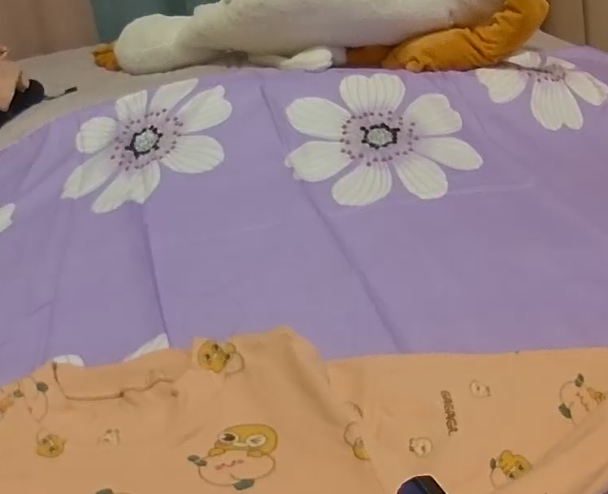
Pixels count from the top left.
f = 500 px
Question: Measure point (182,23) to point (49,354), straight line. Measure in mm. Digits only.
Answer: 744

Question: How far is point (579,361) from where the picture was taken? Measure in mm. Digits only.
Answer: 297

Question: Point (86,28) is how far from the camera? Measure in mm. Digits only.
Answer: 1303

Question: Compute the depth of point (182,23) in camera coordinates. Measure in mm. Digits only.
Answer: 876

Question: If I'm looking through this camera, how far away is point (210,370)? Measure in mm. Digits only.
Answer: 298

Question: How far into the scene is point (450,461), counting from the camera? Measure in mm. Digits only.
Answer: 235

